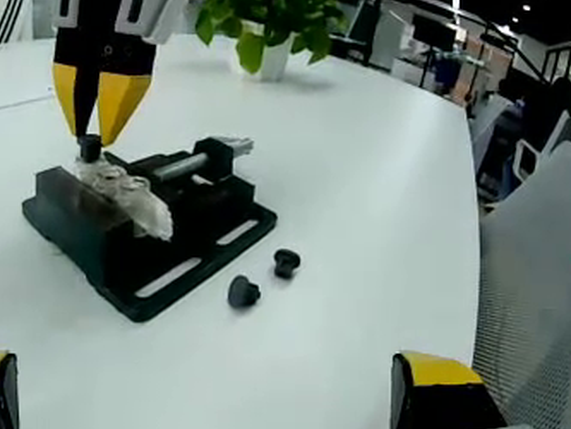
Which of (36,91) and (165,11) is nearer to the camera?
(165,11)

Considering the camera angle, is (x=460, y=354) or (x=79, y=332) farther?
(x=460, y=354)

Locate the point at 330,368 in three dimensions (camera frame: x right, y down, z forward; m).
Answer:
(0.028, 0.084, 0.188)

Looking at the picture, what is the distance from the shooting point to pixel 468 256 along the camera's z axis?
347mm

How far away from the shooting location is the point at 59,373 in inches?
5.23

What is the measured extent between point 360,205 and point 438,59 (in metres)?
5.33

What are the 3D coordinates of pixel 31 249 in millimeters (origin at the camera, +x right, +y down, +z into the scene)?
(-159, 24, 189)

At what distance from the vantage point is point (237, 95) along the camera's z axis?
62.8 centimetres

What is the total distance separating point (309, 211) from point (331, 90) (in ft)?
2.19

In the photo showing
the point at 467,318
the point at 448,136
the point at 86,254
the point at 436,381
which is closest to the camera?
the point at 436,381

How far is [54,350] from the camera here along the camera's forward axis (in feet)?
0.46

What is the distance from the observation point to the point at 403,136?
690 mm

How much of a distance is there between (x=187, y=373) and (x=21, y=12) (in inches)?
46.50

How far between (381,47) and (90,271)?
6030mm

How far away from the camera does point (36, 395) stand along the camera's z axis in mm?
118

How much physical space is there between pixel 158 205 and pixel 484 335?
277mm

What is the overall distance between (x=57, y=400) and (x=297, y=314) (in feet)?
0.47

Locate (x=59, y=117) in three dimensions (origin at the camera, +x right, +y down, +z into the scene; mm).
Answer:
(-272, -121, 369)

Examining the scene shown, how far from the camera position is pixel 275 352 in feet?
0.62

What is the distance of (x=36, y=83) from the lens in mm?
463

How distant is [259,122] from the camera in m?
0.52

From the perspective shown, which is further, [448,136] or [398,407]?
[448,136]

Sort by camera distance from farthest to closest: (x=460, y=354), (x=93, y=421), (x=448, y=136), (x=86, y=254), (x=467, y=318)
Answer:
1. (x=448, y=136)
2. (x=467, y=318)
3. (x=460, y=354)
4. (x=86, y=254)
5. (x=93, y=421)
